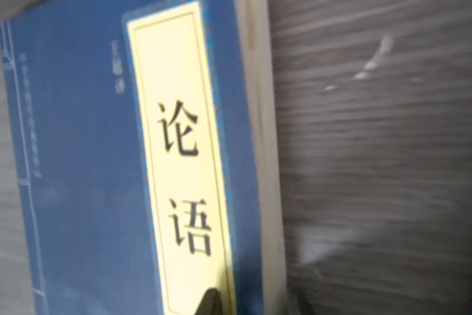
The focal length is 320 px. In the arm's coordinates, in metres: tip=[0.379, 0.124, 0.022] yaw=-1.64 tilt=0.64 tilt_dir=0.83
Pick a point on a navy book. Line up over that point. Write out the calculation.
Navy book: at (138, 69)
Spot straight below the gripper: (255, 306)
Offset right in the image ≈ -0.034 m
Offset up in the image ≈ 0.066 m
Image right, in the arm's axes = (cos(yaw), sin(yaw)) = (cos(-1.64), sin(-1.64)) = (-0.069, -0.998)
Image up, in the arm's axes = (-sin(yaw), cos(yaw)) = (0.998, -0.069)
Move = offset right × image right + offset up × image up = -0.034 × (-0.069, -0.998) + 0.066 × (0.998, -0.069) = (0.068, 0.029) m
New position = tip + move = (0.379, 0.124) + (0.068, 0.029) = (0.447, 0.153) m
Length of the move = √(0.068² + 0.029²) = 0.074 m
Already lined up (within 0.02 m)? 0.074 ≥ 0.02, so no
